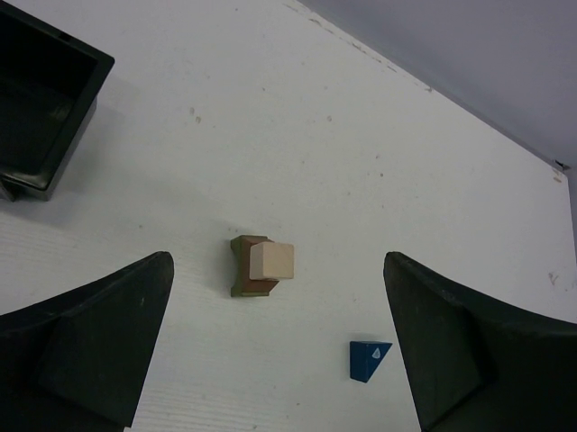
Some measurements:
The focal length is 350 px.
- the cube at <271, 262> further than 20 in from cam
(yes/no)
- no
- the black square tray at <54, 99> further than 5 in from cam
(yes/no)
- yes
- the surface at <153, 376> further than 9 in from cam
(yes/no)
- yes
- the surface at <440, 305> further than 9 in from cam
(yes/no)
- no
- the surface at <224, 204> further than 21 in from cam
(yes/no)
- no
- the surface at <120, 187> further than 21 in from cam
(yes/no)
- no
